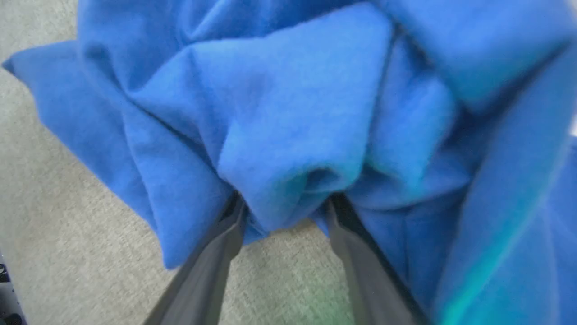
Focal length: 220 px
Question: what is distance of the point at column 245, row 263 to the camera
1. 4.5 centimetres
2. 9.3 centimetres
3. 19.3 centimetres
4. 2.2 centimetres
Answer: 2.

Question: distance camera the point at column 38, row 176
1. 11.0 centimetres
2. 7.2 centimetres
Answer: 1.

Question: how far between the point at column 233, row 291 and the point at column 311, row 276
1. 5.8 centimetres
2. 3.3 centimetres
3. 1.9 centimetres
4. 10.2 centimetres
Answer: 2.

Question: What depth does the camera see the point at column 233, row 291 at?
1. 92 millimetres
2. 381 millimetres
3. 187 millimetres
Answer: 1.

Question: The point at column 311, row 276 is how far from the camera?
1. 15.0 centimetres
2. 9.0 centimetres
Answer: 2.

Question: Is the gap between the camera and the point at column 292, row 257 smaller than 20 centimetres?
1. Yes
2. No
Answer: 1.

